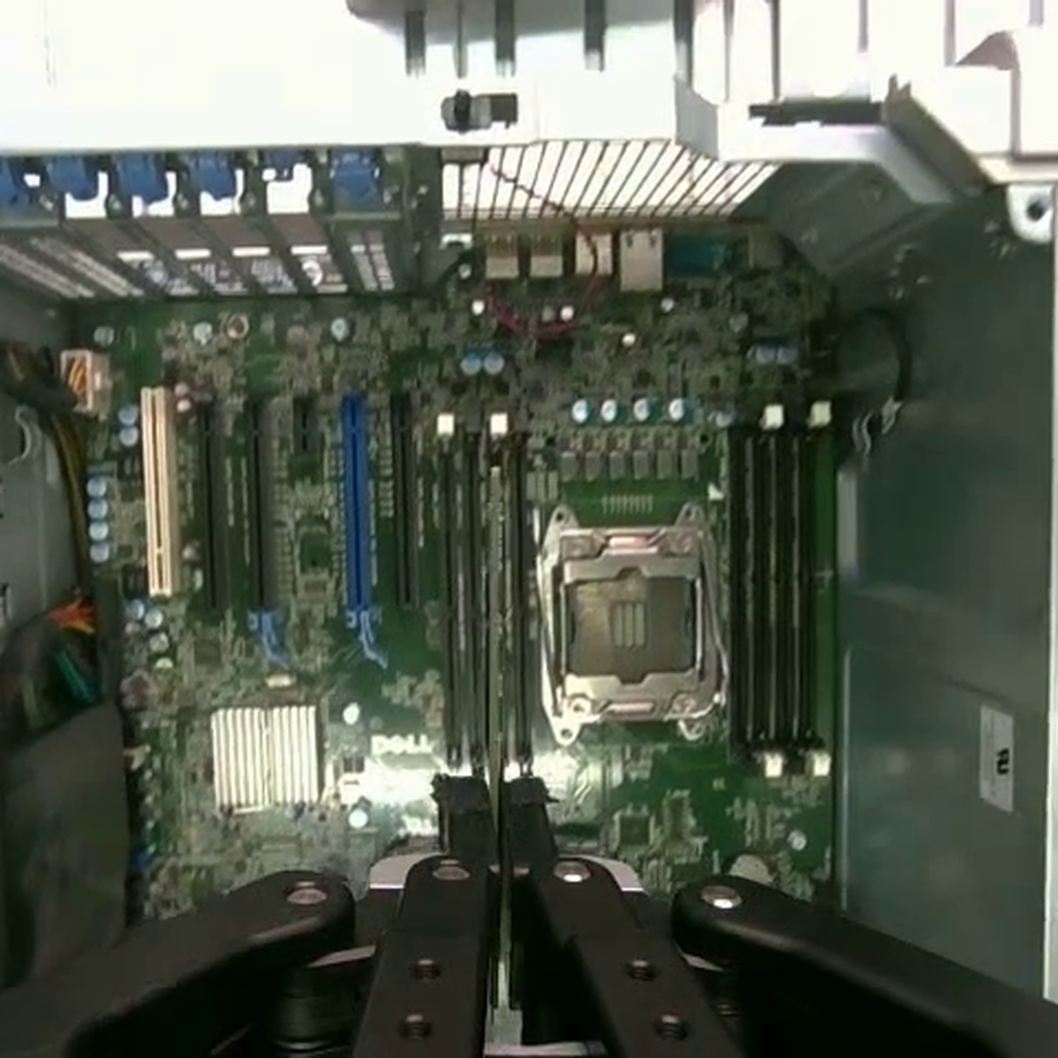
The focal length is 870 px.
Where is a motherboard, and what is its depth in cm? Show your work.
Position in the image: (494, 523)
Opposite edges: (111, 583), (831, 561)
Span in the image = √((831 − 111)² + (583 − 561)²) = 720 px
True span ≈ 31.4 cm
Depth = focal length × true span ÷ span in the image = 870 × 31.4 ÷ 720 = 37.9 cm
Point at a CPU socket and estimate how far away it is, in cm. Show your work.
Position in the image: (631, 649)
Opposite edges: (628, 527), (635, 721)
Span in the image = √((635 − 628)² + (721 − 527)²) = 194 px
True span ≈ 8.5 cm
Depth = focal length × true span ÷ span in the image = 870 × 8.5 ÷ 194 = 38.1 cm
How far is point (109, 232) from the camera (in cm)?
27.7
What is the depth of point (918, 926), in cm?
32.2
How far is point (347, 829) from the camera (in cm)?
38.4
